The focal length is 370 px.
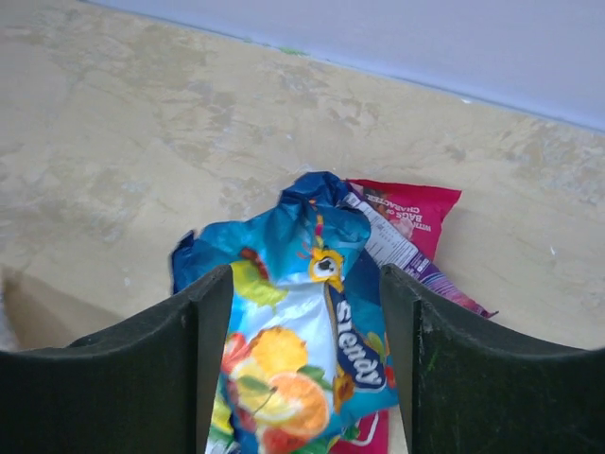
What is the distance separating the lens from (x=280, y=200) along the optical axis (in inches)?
9.71

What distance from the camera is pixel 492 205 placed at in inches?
14.82

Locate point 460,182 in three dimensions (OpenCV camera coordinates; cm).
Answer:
(15.9, -5.2, 38.7)

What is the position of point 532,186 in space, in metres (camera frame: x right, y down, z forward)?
(0.230, -0.047, 0.378)

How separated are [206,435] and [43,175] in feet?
1.494

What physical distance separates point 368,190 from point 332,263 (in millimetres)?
122

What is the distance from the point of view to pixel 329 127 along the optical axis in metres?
0.422

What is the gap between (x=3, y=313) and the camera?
393 mm

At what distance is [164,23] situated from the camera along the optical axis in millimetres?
495

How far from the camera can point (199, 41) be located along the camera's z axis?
1.570ft

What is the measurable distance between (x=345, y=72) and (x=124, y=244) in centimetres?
32.2

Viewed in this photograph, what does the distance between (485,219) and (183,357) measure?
353mm

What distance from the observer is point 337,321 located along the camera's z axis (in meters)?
0.233

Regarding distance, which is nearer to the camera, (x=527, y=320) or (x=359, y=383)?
(x=359, y=383)

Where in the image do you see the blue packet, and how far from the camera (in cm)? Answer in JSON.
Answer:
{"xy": [293, 350], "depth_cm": 24.6}

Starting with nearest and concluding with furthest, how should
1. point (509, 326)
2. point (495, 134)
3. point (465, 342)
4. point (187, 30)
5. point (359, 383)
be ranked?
point (465, 342), point (359, 383), point (509, 326), point (495, 134), point (187, 30)

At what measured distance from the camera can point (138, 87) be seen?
466 mm

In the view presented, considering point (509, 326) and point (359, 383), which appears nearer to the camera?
point (359, 383)
